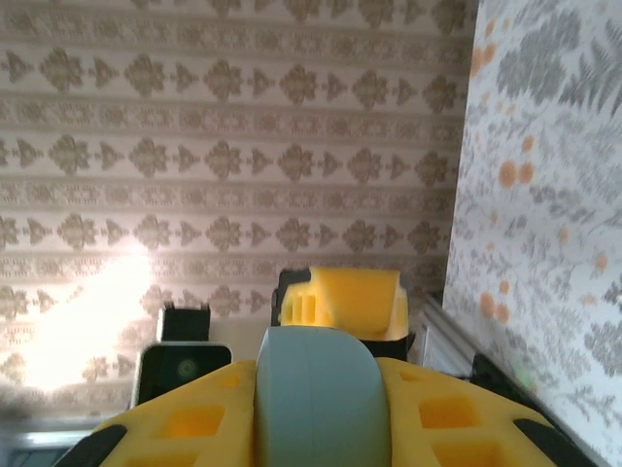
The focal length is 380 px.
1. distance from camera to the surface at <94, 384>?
approx. 78.3 cm
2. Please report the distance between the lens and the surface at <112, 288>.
approx. 74.2 cm
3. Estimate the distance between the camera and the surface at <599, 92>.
approx. 39.4 cm
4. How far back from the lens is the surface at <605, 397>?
approx. 38.1 cm
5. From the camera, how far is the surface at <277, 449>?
approx. 6.5 cm
